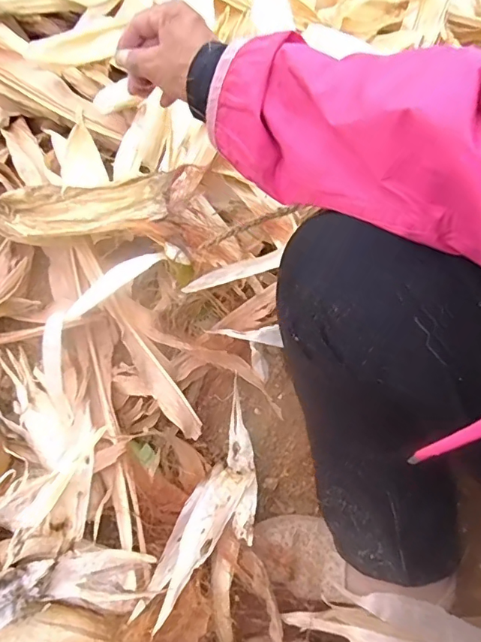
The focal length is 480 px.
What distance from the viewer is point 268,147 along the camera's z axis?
35.5cm

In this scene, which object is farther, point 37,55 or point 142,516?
point 37,55

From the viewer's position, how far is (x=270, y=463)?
59.1 centimetres

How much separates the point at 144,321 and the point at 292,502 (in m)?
0.290

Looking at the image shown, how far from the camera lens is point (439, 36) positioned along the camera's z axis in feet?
2.474

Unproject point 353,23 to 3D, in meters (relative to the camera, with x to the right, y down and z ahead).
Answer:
(0.168, -0.440, 0.719)

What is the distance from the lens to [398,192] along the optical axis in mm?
292

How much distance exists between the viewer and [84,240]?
2.039 feet

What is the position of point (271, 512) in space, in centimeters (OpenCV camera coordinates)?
(3.8, 23.7, 59.0)

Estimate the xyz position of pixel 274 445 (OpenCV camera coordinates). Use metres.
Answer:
(0.042, 0.154, 0.589)

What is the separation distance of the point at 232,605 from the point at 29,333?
40.8 cm

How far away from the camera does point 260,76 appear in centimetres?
34.5

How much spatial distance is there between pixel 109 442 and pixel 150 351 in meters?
0.125

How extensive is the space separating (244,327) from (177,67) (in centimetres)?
28.9

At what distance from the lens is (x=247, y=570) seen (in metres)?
0.522

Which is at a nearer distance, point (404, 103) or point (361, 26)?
point (404, 103)

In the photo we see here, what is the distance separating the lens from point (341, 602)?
0.497 metres

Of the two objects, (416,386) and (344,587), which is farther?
(344,587)

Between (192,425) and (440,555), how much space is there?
278mm

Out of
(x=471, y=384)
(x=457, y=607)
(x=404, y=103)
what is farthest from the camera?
(x=457, y=607)

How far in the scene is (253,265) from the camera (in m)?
0.568

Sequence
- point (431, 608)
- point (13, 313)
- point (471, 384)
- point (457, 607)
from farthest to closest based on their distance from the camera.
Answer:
point (13, 313)
point (457, 607)
point (431, 608)
point (471, 384)

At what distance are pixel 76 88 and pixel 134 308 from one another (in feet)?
1.303
